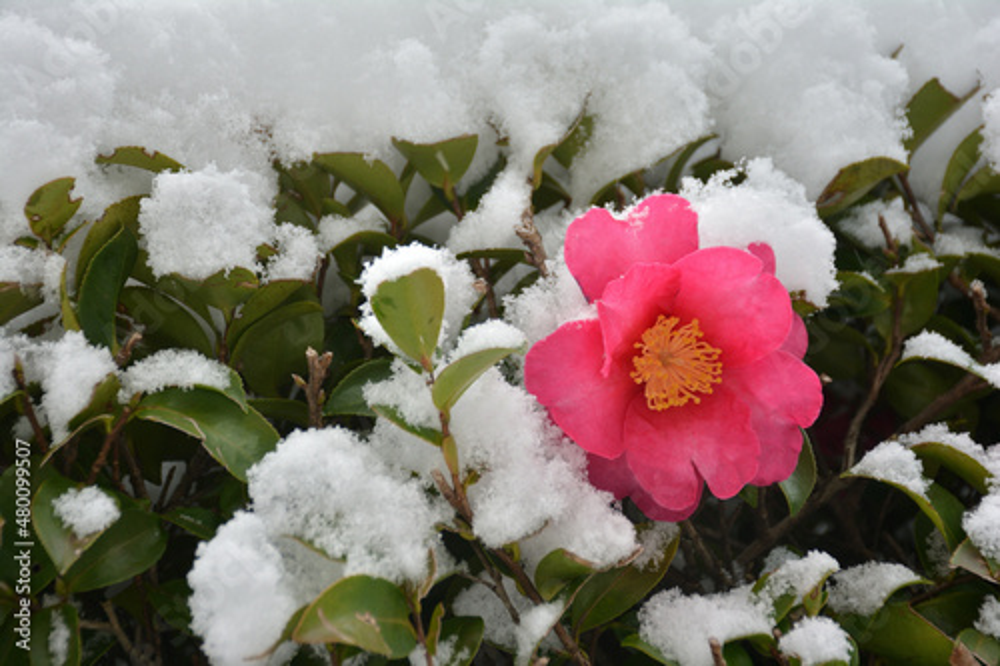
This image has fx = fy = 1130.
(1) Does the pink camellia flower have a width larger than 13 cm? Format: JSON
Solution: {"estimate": false}
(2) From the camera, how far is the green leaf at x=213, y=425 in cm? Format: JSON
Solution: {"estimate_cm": 25.8}
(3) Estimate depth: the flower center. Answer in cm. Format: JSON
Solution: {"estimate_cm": 25.9}
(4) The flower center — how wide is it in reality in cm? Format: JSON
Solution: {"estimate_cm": 2.0}
